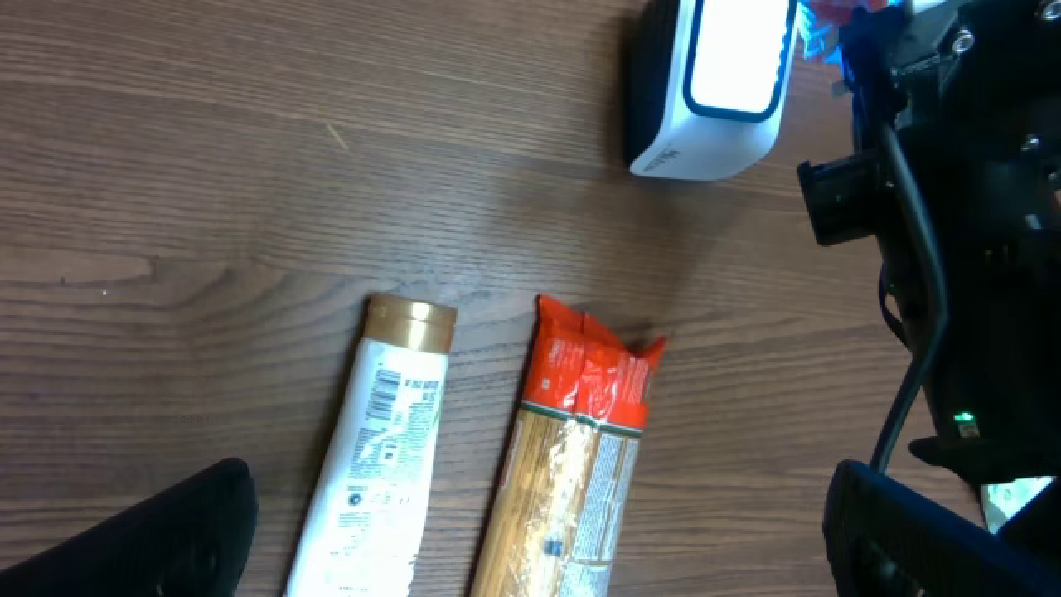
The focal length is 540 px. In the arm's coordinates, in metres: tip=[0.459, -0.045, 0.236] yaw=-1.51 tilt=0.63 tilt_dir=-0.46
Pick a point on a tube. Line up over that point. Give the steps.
Tube: at (367, 519)
Where the gripper would land: (398, 391)
Error right in the image ≈ -0.013 m
Error up in the image ≈ -0.069 m
Image right, in the arm's axes = (cos(yaw), sin(yaw)) = (cos(-1.51), sin(-1.51)) = (0.061, -0.998)
Image up, in the arm's axes = (-sin(yaw), cos(yaw)) = (0.998, 0.061)
Move = error right * image right + error up * image up = -0.013 * (0.061, -0.998) + (-0.069) * (0.998, 0.061) = (-0.070, 0.009) m
Target = tip + move = (0.459, -0.045) + (-0.070, 0.009) = (0.389, -0.036) m
Length of the move = sqrt((-0.070)^2 + 0.009^2) = 0.071 m
Lined up before moving (within 0.02 m)? 0.071 >= 0.02, so no
